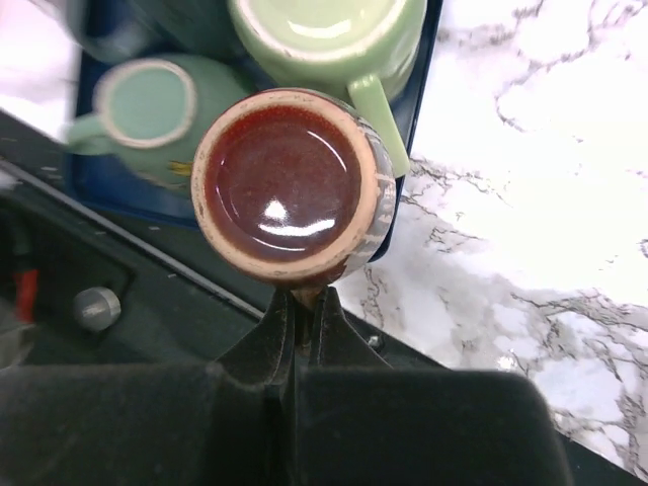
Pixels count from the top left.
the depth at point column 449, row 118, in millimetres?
About 235 mm
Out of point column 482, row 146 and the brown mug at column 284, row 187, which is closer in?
The brown mug at column 284, row 187
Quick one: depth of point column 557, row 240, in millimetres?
About 235 mm
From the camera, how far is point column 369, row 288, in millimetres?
About 253 mm
